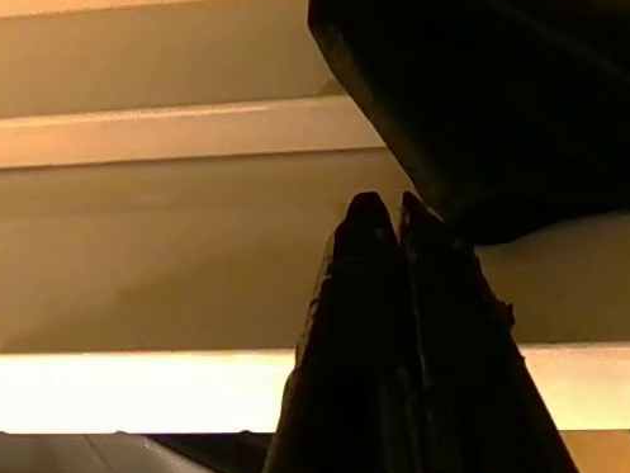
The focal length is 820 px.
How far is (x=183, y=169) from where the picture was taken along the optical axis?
0.19 metres

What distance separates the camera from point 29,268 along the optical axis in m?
0.17

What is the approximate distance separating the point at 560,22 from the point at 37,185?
121 mm

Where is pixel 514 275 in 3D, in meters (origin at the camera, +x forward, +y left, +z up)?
(0.150, -0.037, -0.007)

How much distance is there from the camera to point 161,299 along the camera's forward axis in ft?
0.51

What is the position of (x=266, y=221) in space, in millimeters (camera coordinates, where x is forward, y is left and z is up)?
(172, 10, 3)

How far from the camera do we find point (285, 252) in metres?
0.16

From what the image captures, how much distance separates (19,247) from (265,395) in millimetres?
66

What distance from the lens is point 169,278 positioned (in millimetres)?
160

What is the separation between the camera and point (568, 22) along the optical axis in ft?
0.51

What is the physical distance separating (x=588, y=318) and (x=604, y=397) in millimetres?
14

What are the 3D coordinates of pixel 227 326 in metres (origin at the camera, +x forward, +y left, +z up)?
(0.148, 0.016, -0.016)

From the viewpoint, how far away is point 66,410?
6.07 inches

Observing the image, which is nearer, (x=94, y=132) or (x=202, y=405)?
(x=202, y=405)

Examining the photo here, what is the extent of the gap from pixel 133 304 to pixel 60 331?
0.047 feet

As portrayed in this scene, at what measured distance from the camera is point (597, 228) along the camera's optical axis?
6.19 inches

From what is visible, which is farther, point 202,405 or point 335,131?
point 335,131

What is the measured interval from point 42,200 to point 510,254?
4.14 inches

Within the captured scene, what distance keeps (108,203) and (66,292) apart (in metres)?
0.03

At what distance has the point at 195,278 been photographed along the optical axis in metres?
0.16
